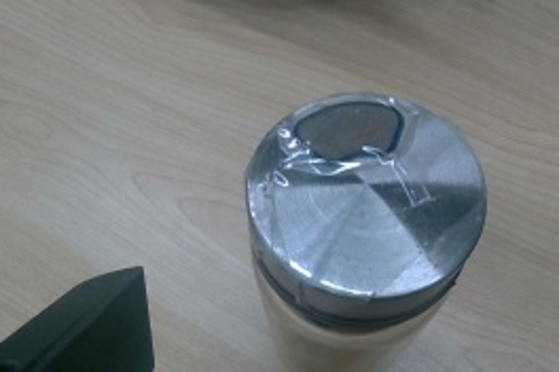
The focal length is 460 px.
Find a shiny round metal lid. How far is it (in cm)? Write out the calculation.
Location: (365, 182)
Edge pixels: (248, 209), (485, 209)
Apparent size = 485 - 248 = 237 px
Actual size: about 5.0 cm
Distance = focal length * actual size / apparent size = 460 * 5.0 / 237 = 9.7 cm
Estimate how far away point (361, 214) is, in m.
0.095
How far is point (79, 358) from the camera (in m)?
0.068
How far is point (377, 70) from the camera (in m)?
0.250
